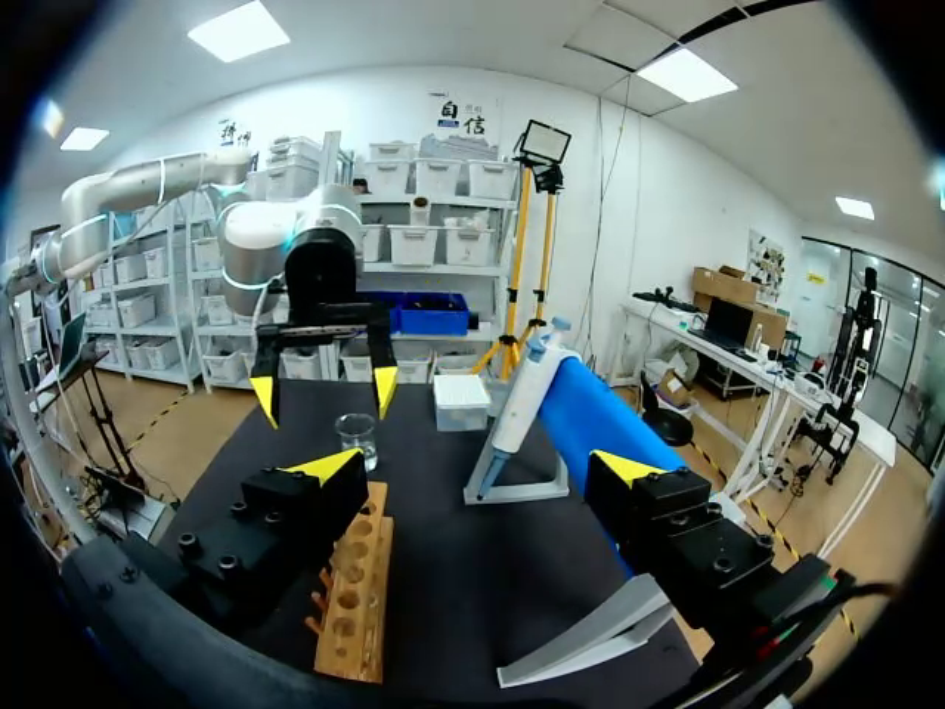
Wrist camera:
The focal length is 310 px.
Would a 5 centimeters slot accommodate the white box widthwise?
a. Yes
b. No
Answer: b.
depth check: the white box vs the pipette, which is farther
a. the white box
b. the pipette
Answer: a.
